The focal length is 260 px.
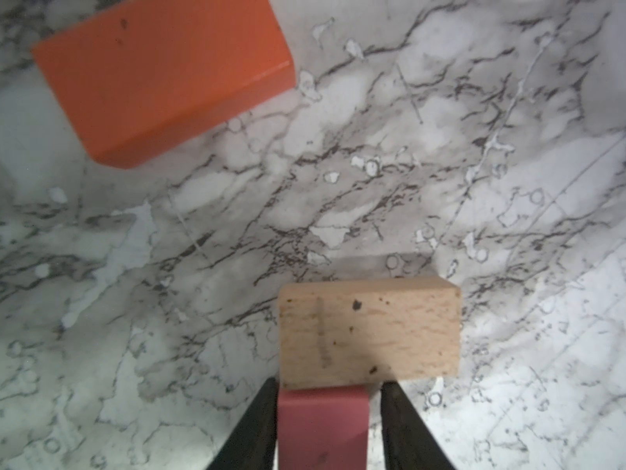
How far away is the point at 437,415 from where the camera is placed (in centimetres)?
10.1

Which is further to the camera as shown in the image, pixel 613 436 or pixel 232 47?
pixel 613 436

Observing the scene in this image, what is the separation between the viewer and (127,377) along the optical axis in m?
0.095

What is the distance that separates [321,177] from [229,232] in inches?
1.42

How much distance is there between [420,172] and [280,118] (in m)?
0.051

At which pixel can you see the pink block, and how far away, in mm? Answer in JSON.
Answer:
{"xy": [322, 423], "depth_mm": 84}

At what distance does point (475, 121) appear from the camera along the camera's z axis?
0.091 metres

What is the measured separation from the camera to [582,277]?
0.098 metres

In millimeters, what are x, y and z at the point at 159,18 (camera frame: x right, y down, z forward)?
(-39, -52, 72)

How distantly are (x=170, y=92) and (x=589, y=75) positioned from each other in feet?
0.460

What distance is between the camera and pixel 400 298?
0.265 ft

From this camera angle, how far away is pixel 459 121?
90mm

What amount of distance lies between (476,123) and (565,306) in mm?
78

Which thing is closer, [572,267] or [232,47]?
[232,47]

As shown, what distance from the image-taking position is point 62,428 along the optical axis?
96mm

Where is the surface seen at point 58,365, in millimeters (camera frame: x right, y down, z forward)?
(-86, 41, 94)

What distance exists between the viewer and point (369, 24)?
87 mm
